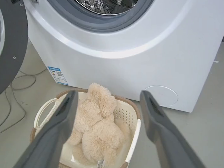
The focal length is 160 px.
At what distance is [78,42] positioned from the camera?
0.523 meters

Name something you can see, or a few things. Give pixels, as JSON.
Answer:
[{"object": "cable", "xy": [2, 124]}]

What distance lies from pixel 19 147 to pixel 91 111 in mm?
361

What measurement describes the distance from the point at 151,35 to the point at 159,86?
17.2 cm

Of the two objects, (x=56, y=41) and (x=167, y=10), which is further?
(x=56, y=41)

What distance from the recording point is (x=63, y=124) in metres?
0.081

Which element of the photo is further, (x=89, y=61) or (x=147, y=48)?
(x=89, y=61)

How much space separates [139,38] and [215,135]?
407mm

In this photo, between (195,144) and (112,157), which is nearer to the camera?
(112,157)

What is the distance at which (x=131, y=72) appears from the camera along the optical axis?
0.507 m

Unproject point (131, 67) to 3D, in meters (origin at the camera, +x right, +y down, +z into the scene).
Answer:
(0.061, -0.053, 0.489)

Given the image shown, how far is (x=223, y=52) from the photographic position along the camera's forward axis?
77.9 cm

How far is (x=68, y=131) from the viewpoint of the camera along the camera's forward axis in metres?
0.086

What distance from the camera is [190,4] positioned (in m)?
0.313

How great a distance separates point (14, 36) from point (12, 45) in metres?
0.027

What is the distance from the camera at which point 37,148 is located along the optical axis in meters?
0.066

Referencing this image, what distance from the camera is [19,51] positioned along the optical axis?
46.5 cm

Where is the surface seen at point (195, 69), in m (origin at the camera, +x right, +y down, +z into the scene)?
(0.218, -0.039, 0.412)
